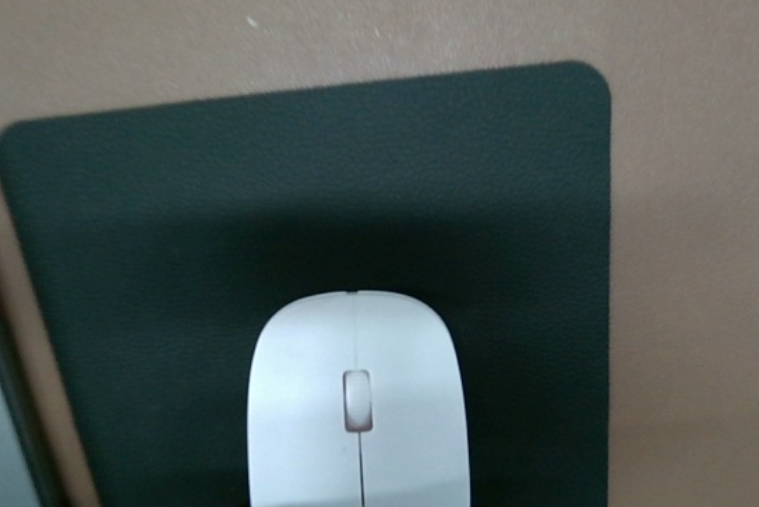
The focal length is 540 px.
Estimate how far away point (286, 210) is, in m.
0.143
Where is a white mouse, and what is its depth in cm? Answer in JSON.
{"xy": [359, 453], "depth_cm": 13.7}
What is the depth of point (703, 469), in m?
0.173
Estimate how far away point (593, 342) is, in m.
0.158
